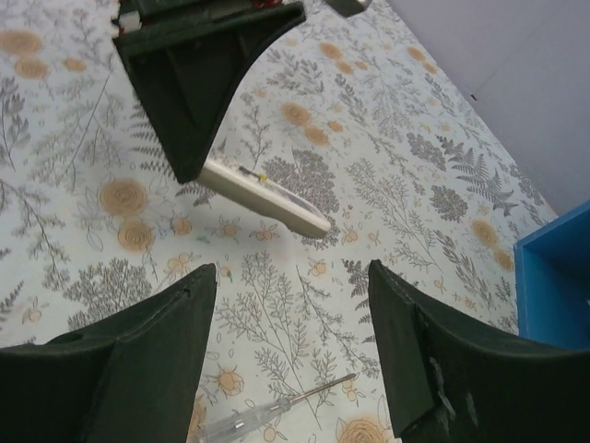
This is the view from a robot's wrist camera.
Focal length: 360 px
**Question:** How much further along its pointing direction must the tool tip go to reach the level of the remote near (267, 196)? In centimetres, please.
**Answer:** 9.5 centimetres

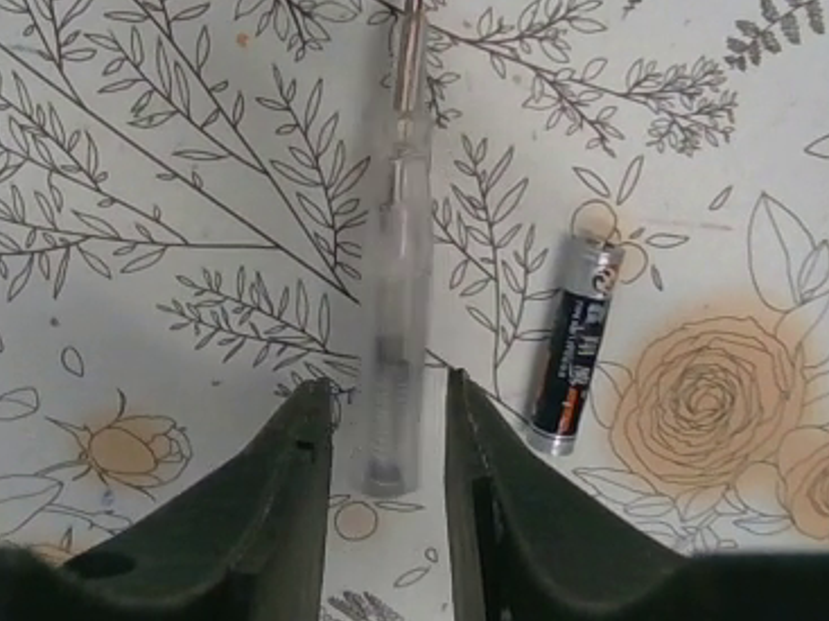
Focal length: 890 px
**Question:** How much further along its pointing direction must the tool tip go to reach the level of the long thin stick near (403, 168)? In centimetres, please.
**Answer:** 3.8 centimetres

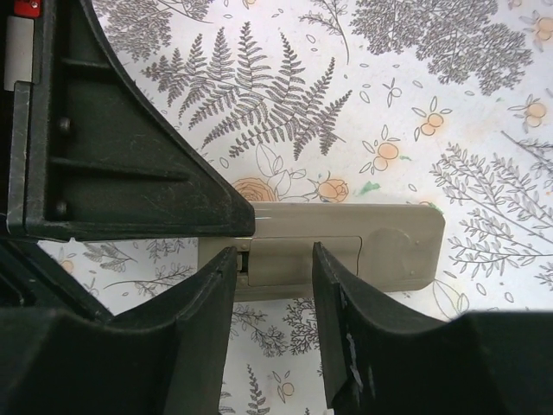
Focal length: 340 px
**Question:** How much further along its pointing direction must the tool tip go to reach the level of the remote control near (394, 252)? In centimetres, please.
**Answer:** 1.7 centimetres

